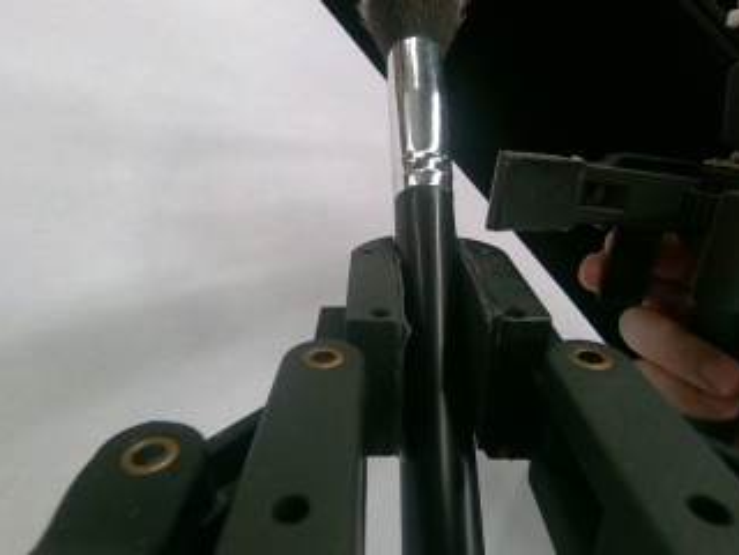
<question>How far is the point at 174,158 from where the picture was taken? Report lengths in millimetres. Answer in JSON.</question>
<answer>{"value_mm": 210}</answer>
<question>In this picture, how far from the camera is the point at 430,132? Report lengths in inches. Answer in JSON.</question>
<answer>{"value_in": 3.9}</answer>
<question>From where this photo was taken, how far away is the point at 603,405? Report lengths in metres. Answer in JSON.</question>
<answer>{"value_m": 0.061}</answer>
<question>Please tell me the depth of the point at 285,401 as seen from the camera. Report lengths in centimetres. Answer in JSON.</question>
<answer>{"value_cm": 6.2}</answer>
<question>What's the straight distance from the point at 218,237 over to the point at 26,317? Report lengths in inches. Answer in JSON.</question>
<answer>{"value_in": 3.1}</answer>
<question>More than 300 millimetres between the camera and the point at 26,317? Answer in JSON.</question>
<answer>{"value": false}</answer>
